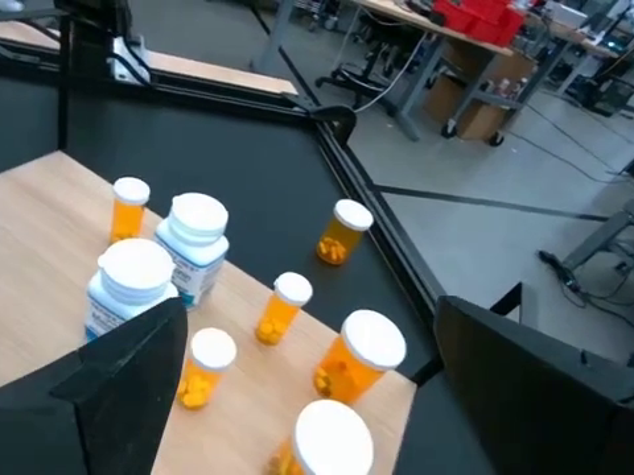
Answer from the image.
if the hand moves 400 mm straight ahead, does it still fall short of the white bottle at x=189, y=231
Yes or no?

No

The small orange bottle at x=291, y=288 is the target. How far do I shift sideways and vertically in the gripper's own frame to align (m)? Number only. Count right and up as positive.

(0.004, -0.085)

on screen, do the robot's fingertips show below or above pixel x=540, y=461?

Above

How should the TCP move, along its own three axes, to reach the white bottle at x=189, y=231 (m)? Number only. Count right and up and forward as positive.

(-0.065, -0.041, 0.178)

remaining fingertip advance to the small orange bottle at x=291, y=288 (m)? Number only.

0.179

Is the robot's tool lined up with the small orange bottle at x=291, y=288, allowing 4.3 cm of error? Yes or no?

No

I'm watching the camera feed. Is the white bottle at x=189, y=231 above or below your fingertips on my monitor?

Above

